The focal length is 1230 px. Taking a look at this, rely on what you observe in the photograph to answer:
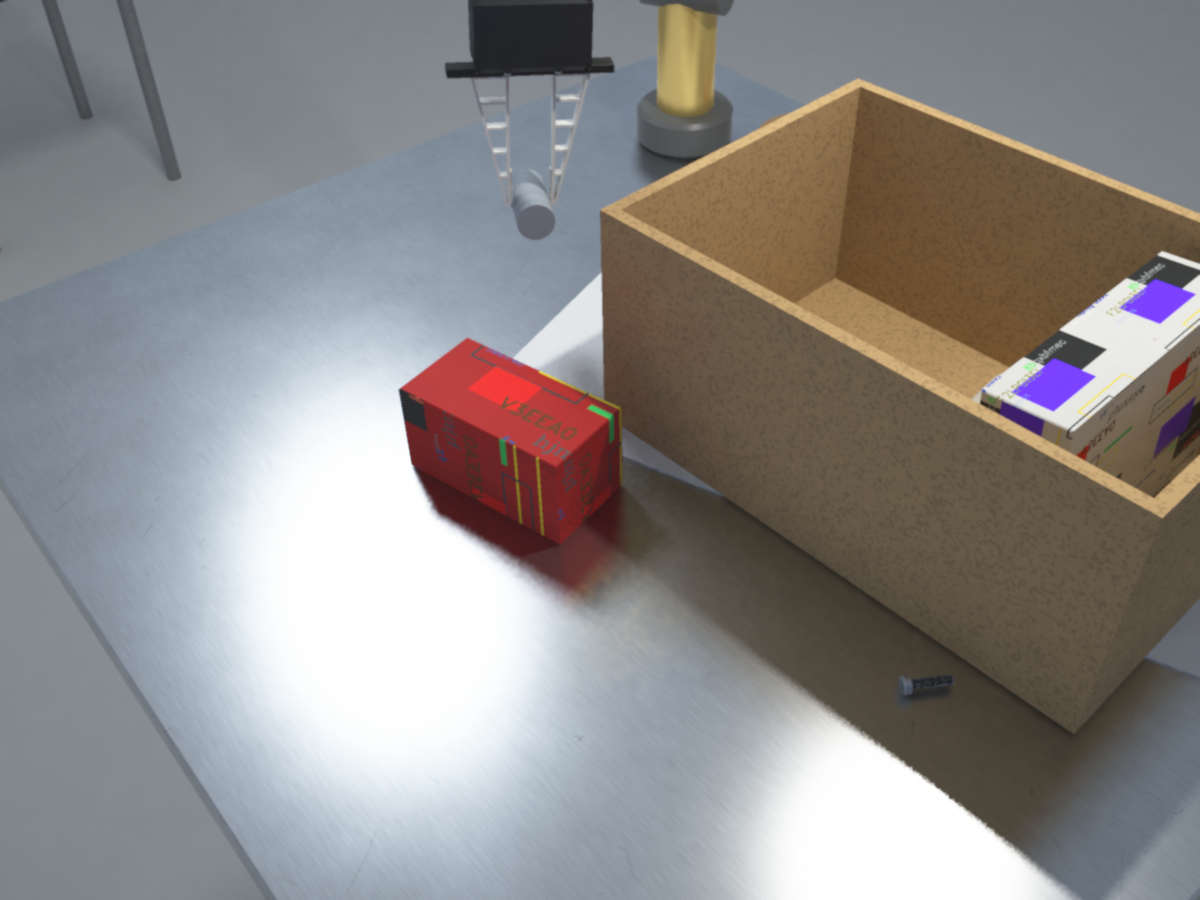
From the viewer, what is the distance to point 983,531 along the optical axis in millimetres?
658

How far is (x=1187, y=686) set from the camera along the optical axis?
706 millimetres

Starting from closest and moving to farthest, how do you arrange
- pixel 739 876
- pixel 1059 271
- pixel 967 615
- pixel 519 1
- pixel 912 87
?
pixel 739 876
pixel 967 615
pixel 519 1
pixel 1059 271
pixel 912 87

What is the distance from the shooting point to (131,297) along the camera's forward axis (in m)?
1.01

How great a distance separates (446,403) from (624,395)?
13.2 centimetres

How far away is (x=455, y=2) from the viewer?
3135 mm

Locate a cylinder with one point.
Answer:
(531, 205)

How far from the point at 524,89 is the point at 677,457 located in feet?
6.88

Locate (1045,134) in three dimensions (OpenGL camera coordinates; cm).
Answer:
(93.0, 65.9, -256.9)

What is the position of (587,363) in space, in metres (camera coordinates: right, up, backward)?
(-0.009, 0.066, -0.935)

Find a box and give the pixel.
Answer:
(513, 438)

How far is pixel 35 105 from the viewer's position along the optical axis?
9.027ft

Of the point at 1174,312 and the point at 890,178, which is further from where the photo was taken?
the point at 890,178

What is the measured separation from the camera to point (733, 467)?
2.631 ft

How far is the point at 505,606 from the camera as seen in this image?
2.492 ft

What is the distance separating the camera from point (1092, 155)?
8.203 feet

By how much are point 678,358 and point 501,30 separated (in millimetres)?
239

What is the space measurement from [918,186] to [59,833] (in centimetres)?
117.0

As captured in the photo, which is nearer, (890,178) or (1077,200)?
(1077,200)
